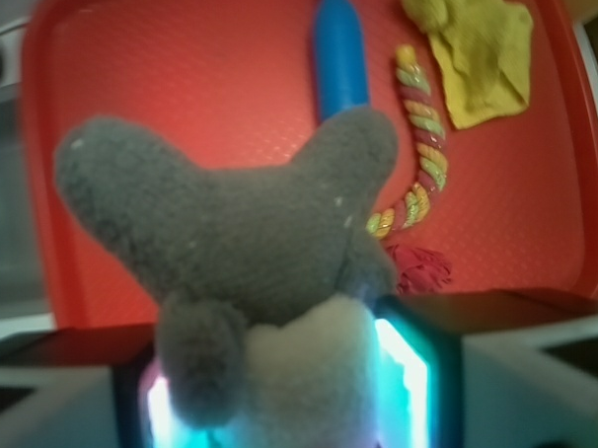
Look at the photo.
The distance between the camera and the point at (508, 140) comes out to 23.0cm.
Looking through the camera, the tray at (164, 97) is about 21.6cm away.
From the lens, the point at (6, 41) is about 21.2cm away.
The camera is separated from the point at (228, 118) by 21.8cm.
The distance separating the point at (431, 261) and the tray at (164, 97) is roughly 20.3cm.
